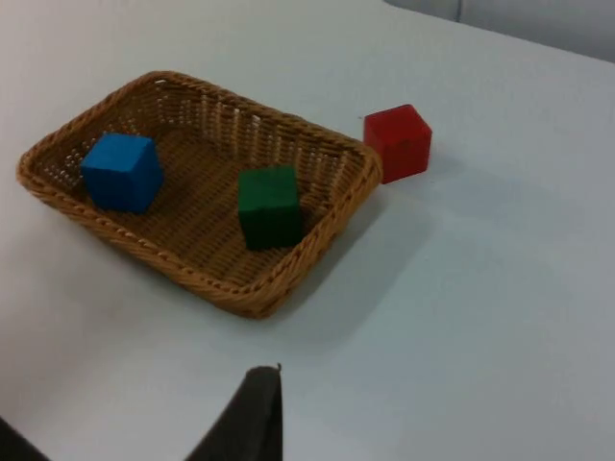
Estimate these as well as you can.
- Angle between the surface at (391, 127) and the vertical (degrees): 88
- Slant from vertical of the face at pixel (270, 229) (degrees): 1
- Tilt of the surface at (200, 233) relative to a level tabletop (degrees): 2
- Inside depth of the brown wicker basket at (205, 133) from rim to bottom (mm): 54
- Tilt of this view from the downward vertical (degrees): 43
